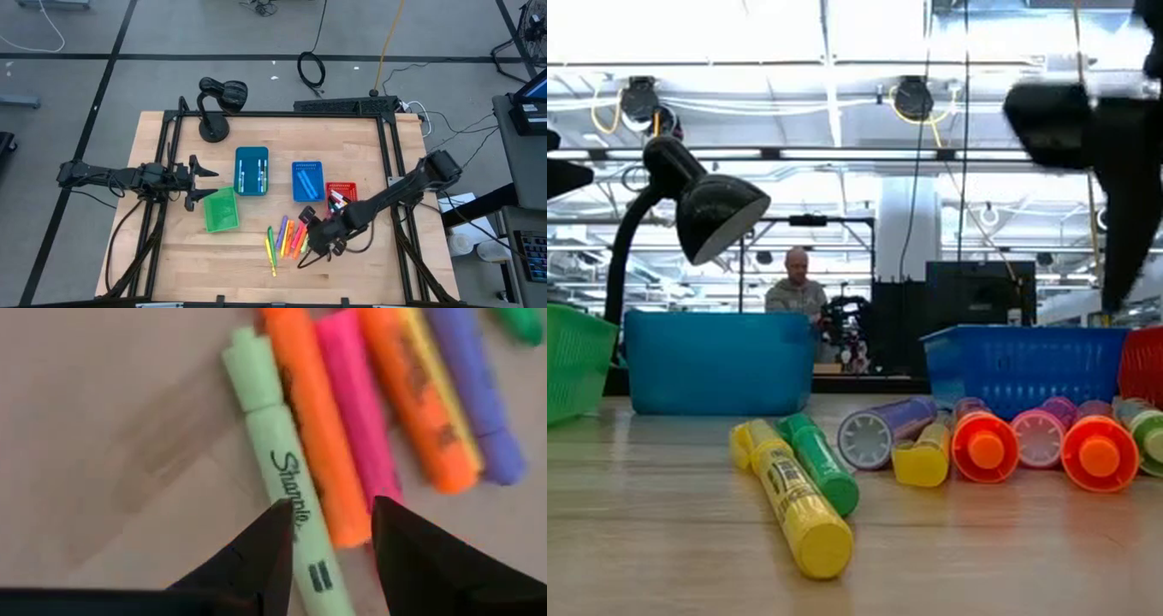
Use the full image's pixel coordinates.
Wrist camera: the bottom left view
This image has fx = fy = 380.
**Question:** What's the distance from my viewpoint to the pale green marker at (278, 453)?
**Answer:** 142 mm.

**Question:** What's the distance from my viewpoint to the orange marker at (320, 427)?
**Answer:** 145 mm.

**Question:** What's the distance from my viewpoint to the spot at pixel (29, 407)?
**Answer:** 134 mm.

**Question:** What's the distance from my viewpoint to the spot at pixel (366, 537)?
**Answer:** 151 mm.

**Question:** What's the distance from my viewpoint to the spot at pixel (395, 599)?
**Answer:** 87 mm.

